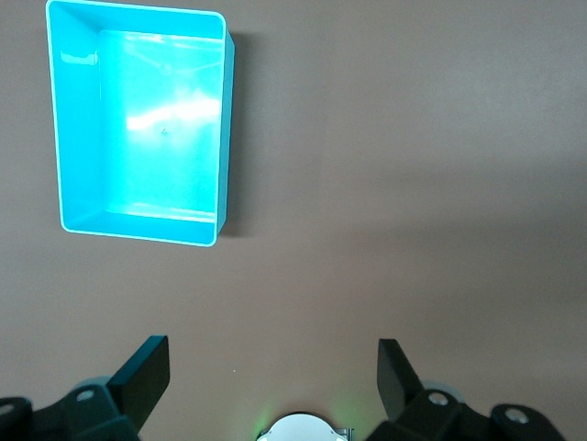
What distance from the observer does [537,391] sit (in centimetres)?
68.5

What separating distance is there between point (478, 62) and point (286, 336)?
57.4 centimetres

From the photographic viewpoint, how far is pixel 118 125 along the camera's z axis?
60.4 cm

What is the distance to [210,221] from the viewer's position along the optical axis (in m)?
0.635

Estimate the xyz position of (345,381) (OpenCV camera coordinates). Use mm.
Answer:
(96, 309, 697)

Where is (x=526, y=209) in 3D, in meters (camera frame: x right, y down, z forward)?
(0.397, -0.025, 0.606)

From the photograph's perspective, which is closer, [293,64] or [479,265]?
[293,64]

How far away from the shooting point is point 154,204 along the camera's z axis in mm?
633

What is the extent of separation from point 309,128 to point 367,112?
0.098 m

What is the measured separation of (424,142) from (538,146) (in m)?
0.189

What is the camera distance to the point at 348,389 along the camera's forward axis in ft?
2.298

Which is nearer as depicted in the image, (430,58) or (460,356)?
(430,58)

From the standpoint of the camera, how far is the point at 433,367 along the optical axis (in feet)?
2.236

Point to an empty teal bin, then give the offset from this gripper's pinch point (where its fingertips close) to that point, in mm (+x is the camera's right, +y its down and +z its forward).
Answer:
(157, 137), offset (-228, -211, 442)

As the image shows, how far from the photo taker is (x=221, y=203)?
22.78 inches

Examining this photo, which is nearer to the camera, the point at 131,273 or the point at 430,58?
the point at 430,58

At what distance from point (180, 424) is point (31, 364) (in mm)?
326

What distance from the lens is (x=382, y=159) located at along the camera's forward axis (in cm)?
59.8
